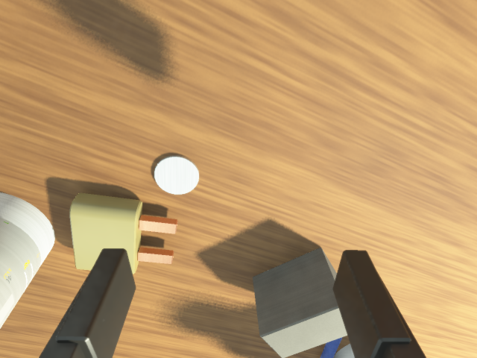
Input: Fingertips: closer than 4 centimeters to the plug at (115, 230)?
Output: no
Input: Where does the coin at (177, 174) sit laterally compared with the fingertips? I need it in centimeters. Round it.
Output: About 3 centimeters left.
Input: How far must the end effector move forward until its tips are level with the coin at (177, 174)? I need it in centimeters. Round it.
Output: Around 6 centimeters forward.
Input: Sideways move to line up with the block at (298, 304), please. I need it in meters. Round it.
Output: About 0.03 meters right, I think.
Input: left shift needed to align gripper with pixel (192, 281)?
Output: yes
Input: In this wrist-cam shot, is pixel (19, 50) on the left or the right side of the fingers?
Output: Left.
